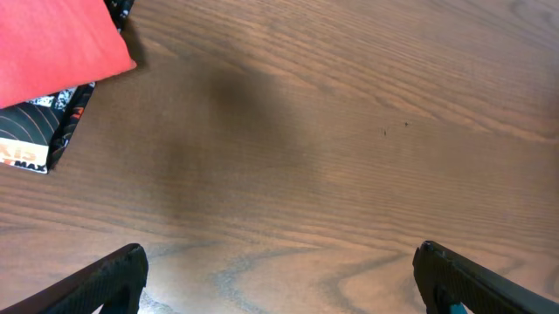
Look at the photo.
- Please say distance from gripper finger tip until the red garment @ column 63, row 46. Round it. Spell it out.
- nine inches
